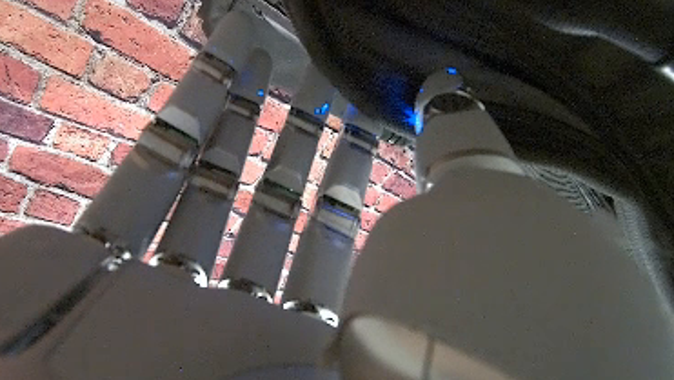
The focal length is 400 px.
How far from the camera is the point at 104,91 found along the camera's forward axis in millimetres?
643

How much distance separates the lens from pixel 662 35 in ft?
0.399

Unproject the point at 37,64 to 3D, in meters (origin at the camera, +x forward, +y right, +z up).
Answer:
(0.570, -0.468, 0.181)

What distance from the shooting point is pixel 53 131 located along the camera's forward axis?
63.4cm

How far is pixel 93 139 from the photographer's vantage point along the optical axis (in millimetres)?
677

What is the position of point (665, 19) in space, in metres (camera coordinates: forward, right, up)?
(0.120, 0.084, 0.041)

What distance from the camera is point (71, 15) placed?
0.565 m

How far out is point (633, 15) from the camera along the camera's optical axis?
12.4 centimetres

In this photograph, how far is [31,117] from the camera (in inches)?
23.74

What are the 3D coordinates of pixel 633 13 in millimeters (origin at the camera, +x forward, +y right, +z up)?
(124, 79, 44)

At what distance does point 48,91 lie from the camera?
0.597 metres

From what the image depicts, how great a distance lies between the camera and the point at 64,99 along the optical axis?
2.018 ft
